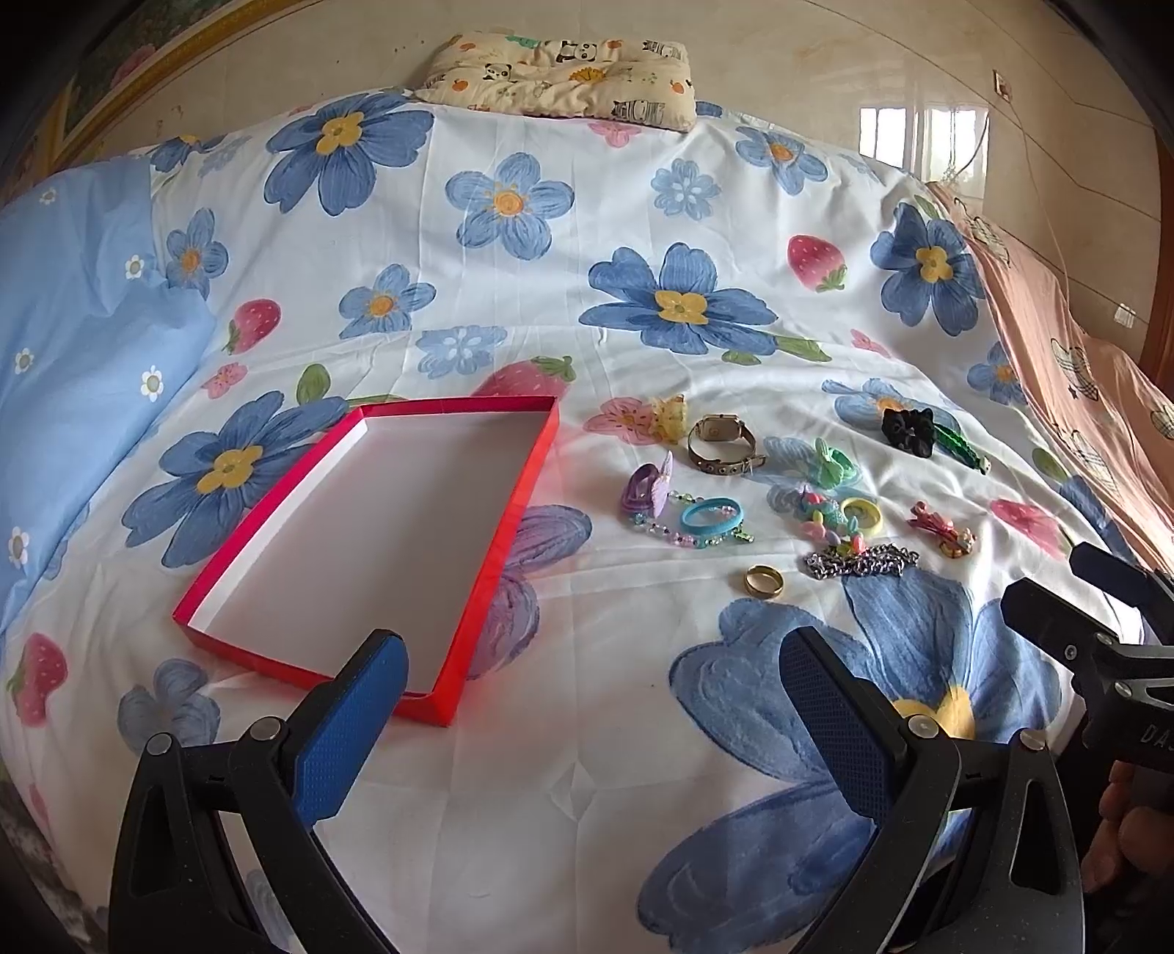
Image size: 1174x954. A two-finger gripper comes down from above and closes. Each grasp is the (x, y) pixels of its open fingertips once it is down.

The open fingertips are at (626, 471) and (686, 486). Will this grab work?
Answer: Yes

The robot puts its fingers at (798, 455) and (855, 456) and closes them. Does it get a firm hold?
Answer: Yes

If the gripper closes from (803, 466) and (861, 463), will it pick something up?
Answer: Yes

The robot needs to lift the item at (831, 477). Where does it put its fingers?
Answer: [[799, 451], [865, 480]]

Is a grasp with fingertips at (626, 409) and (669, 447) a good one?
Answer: No

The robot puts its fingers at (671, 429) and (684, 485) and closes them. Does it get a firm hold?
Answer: No

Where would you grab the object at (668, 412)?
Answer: [[652, 403], [695, 440]]

